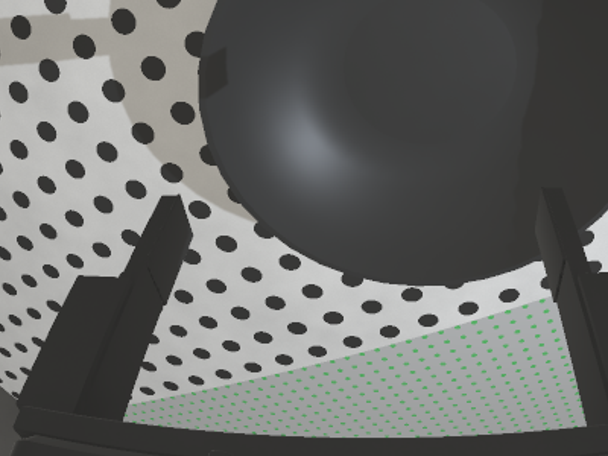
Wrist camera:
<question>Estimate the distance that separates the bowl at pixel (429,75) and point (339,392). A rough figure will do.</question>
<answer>1.60m.</answer>
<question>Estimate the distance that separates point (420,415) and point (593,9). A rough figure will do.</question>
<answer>1.76m.</answer>
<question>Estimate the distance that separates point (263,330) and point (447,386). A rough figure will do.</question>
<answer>1.43m.</answer>
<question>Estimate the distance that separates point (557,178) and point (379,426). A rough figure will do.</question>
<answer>1.75m.</answer>
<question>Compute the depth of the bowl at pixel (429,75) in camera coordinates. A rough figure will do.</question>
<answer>0.24m.</answer>
